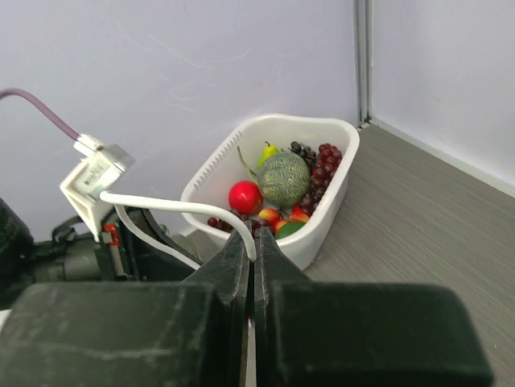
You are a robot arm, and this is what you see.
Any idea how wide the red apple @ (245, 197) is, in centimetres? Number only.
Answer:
8
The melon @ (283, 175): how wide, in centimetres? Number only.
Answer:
11
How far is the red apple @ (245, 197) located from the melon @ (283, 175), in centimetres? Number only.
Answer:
10
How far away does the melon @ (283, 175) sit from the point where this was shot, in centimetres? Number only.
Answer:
64
